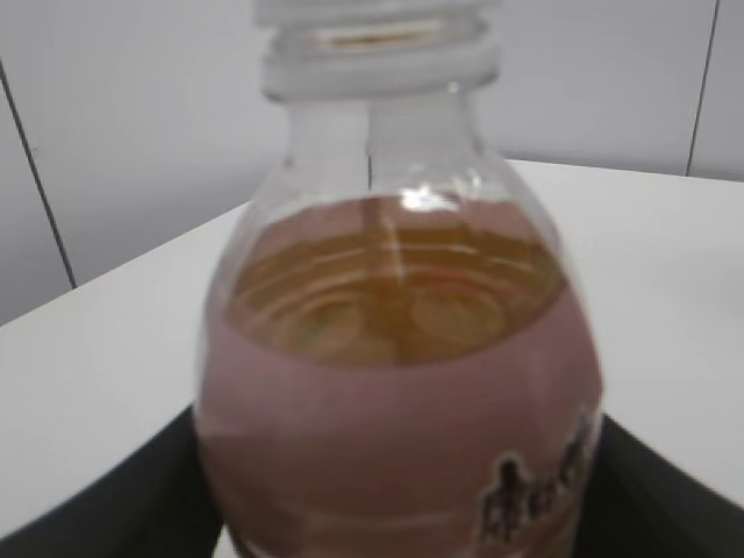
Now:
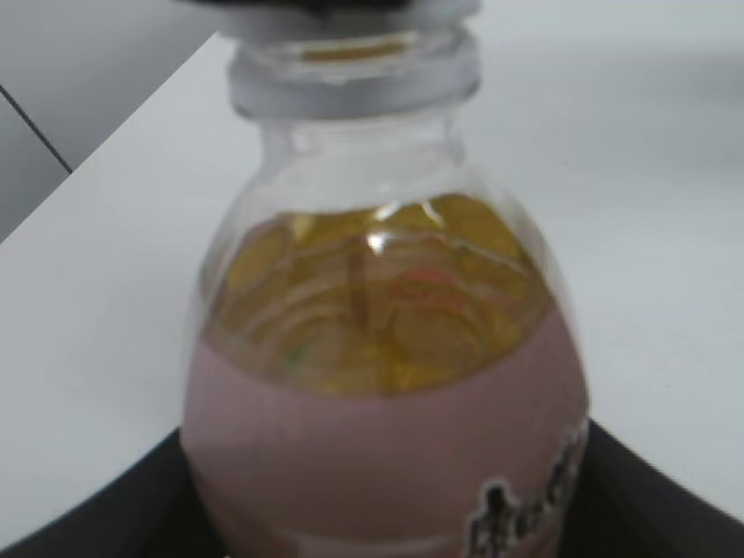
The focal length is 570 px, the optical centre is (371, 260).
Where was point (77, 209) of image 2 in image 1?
[65, 320]
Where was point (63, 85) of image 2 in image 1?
[100, 208]
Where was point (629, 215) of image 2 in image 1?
[646, 437]
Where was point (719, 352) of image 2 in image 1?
out of view
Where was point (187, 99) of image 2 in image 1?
[212, 244]
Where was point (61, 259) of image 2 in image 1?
[26, 364]
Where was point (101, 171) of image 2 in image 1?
[104, 290]
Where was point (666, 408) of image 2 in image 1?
out of view
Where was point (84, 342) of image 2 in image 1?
[11, 455]
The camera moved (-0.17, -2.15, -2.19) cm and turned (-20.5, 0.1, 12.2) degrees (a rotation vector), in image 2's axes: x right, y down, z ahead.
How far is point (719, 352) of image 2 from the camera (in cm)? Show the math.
Match in image 1: out of view, so can't triangulate
Estimated depth: about 23.7 cm
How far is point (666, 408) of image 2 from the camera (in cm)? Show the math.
Match in image 1: out of view, so can't triangulate
Estimated depth: about 22.7 cm
